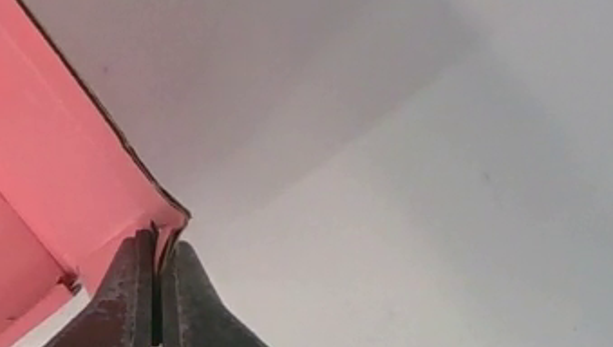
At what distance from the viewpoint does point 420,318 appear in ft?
0.817

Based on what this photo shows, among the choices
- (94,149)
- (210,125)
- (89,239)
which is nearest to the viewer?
(94,149)

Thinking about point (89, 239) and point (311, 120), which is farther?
point (311, 120)

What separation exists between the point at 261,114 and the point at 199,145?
0.021 m

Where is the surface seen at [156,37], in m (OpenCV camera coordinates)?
(-0.045, -0.041, 0.230)

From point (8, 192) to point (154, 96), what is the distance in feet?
0.172

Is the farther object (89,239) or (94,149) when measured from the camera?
(89,239)

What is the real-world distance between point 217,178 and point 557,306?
0.110 meters

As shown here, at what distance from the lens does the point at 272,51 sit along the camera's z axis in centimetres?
23.5

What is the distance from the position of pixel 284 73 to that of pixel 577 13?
8.6 cm

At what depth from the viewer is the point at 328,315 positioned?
246mm

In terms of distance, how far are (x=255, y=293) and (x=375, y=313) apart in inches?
1.46

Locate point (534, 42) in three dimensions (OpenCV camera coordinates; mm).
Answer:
(65, -39, 243)

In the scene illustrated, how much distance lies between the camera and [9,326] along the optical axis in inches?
9.17

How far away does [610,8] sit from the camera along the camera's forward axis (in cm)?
24.4

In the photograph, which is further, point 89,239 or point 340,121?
point 340,121

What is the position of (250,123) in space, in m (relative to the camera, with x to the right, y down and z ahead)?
(-0.018, -0.015, 0.236)

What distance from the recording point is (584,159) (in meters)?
0.249

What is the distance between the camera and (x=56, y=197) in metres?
0.190

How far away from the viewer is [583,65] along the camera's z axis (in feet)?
0.805

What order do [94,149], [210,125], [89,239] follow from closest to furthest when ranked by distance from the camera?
[94,149], [89,239], [210,125]

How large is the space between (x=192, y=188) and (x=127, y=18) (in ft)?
0.181

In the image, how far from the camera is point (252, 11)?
0.763 feet
